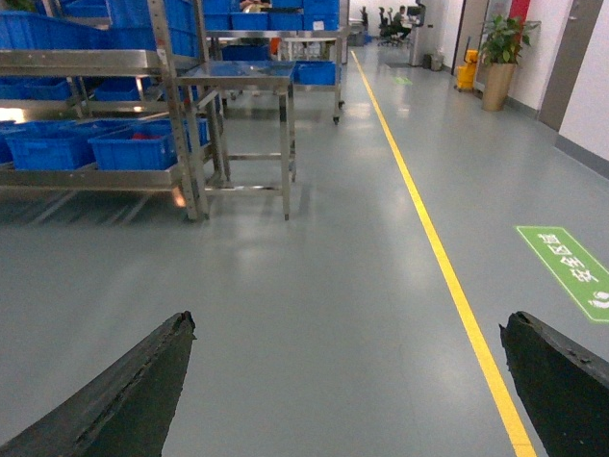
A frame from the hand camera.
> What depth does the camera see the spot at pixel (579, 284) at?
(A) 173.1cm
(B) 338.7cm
(A)
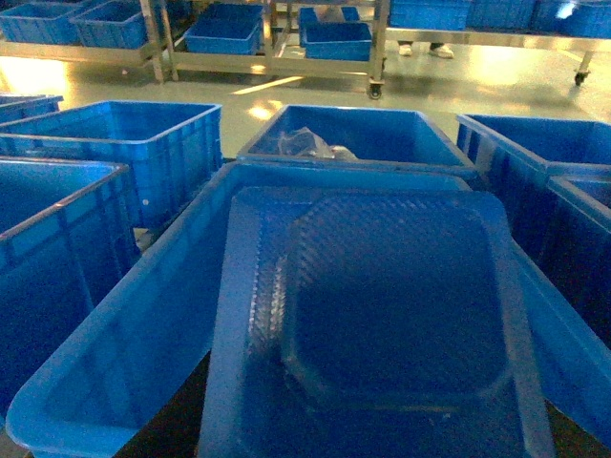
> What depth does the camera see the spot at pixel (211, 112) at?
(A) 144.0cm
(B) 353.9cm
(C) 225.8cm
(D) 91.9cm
(D)
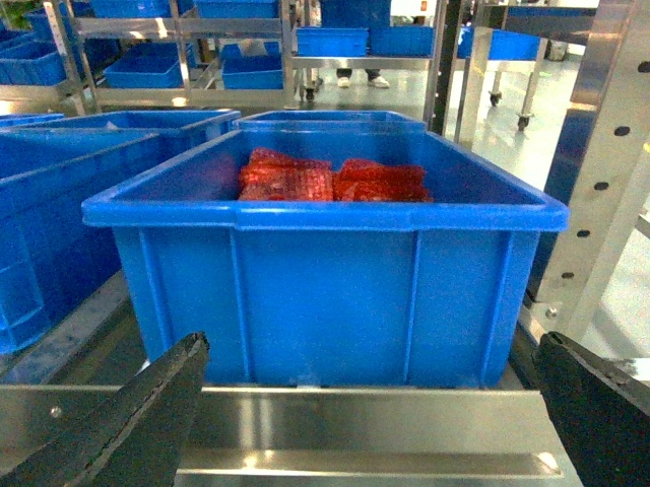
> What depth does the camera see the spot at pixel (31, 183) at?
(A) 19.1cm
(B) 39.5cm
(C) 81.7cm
(B)
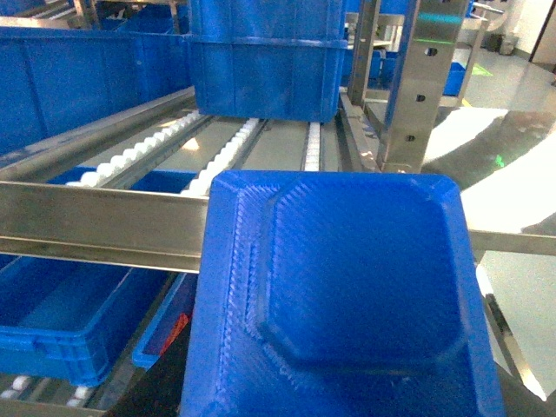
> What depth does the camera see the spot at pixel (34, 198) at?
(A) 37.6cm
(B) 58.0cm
(A)
